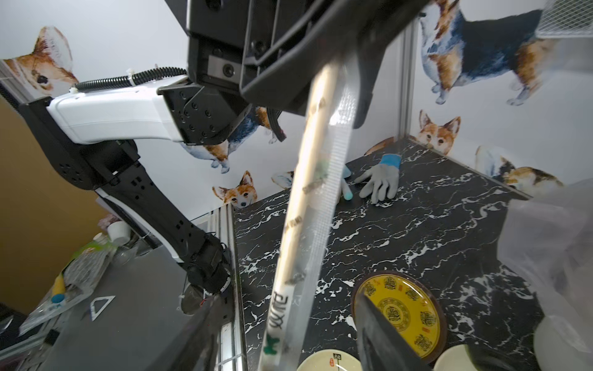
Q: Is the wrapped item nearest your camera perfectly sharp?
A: No, it's slightly blurry.
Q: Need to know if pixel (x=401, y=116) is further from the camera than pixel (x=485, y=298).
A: yes
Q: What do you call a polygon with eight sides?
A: A polygon with eight sides is called an octagon.
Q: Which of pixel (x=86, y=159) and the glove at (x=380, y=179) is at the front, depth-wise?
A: pixel (x=86, y=159)
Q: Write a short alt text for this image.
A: A robot gripper holds wrapped chopsticks above a dark marbled table, with corgi pictures on the walls behind.
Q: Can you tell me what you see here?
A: A black gripper is holding a thin item in a clear wrapper over a black marbled table with round yellow-centred dishes and grey gloves, while another black and white robot arm stands to the left.
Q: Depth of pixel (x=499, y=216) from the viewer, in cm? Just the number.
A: 46.8
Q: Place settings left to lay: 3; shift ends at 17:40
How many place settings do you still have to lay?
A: 3 place settings
